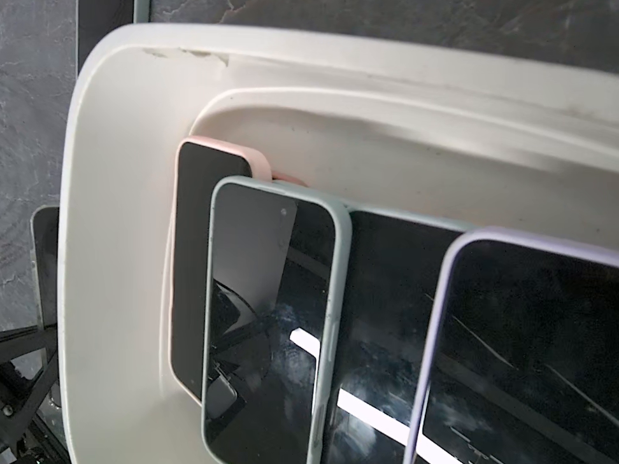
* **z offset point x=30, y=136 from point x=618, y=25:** 9.7 in
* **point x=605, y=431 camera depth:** 5.1 in
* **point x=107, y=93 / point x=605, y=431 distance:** 9.3 in
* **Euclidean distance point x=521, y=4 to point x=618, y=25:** 1.3 in
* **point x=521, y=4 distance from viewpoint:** 6.8 in
